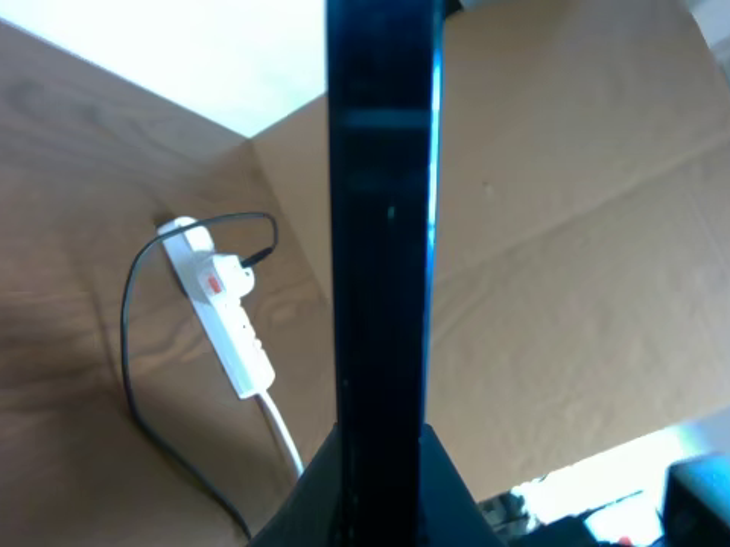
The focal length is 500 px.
Q: Determine whether pixel (443, 506) or pixel (517, 196) is closer to the camera. Reply in plain English.
A: Pixel (443, 506) sits closer.
Q: Tell me how far it is between pixel (718, 342) and pixel (443, 506). Reply in plain English.
A: roughly 982 mm
Q: What's the difference between how far pixel (222, 128) is and how far pixel (279, 465) is from the camera? Reply in plain English.
A: I'd say 333 mm.
Q: What's the distance to pixel (169, 363) from the camera position? Reply in plain English.
A: Depth: 463 mm.
Q: Camera distance of pixel (619, 142)? Reply in plain English.
A: Approximately 843 mm.
Q: Between pixel (619, 142) and pixel (517, 196), what's the distance? Reply in plain English.
A: Estimated: 197 mm.
